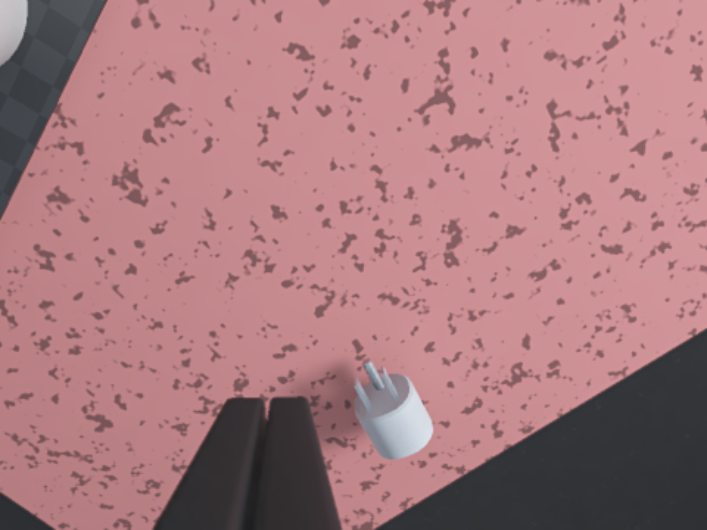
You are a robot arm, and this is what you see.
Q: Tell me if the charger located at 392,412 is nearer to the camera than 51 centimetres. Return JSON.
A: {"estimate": true}
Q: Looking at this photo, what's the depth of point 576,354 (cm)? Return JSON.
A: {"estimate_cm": 26.9}
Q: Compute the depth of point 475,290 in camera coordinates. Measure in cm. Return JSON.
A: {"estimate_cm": 25.1}
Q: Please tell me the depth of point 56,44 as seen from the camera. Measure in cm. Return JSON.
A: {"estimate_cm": 19.5}
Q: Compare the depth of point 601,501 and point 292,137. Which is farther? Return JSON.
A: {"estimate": "point 601,501"}
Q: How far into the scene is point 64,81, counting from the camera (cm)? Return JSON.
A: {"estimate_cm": 20.0}
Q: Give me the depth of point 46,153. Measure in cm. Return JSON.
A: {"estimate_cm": 21.2}
